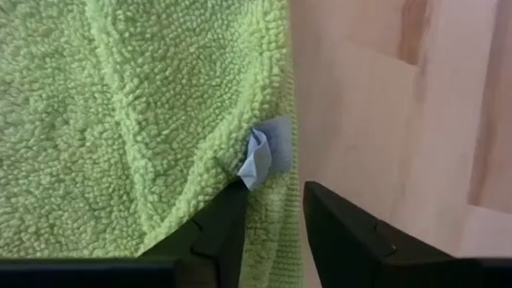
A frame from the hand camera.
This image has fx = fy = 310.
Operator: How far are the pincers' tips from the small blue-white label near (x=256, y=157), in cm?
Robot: 1.9
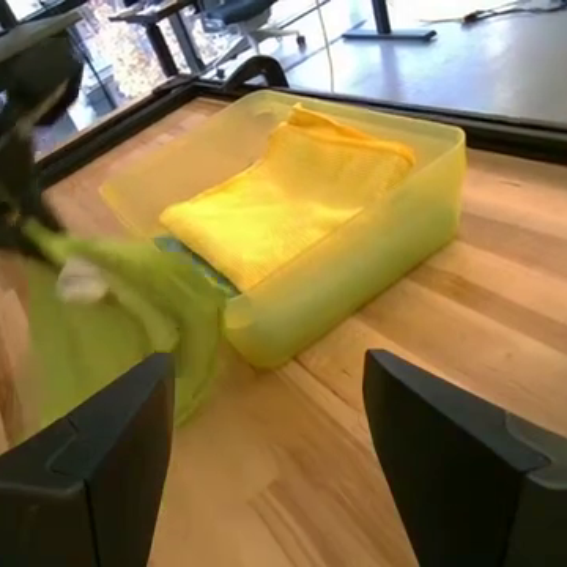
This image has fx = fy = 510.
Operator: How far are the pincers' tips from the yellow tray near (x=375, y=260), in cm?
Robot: 20.7
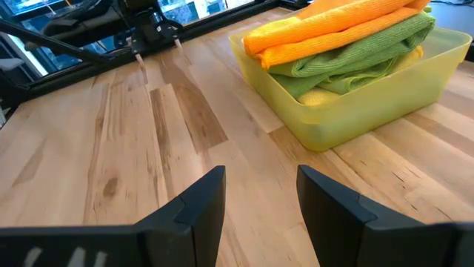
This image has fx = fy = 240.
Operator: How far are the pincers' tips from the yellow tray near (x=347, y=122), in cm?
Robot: 15.4
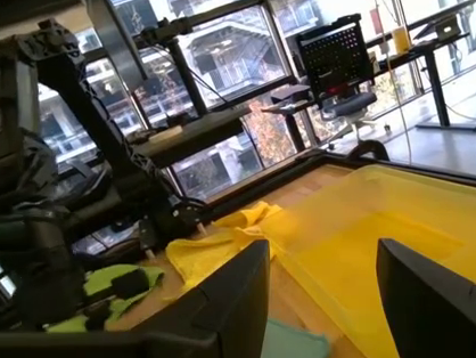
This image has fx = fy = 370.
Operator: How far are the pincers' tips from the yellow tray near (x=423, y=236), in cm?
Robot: 35.6
